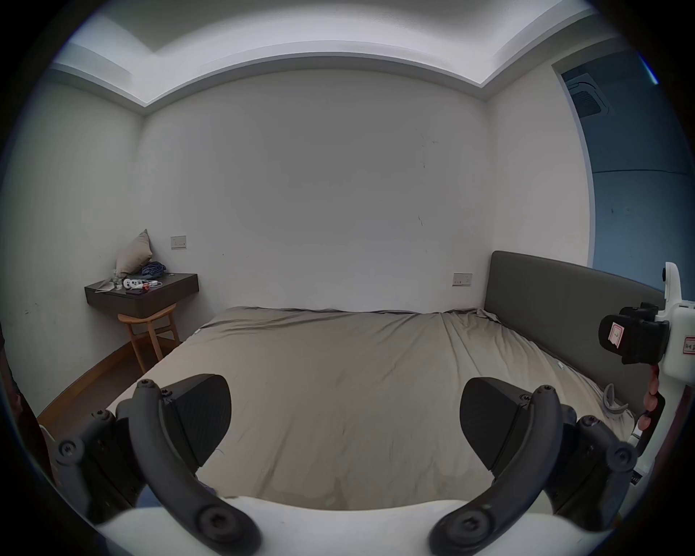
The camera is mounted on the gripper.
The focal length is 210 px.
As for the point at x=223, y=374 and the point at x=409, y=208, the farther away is the point at x=409, y=208.
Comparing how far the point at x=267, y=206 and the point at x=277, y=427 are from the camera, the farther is the point at x=267, y=206.
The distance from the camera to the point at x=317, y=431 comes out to 18.5 inches.
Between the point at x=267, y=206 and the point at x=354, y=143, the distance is 27.9 inches.
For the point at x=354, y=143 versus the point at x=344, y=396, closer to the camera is the point at x=344, y=396.
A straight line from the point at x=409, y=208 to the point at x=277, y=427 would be 53.2 inches long.
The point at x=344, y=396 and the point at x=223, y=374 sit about 18.5 inches from each other.
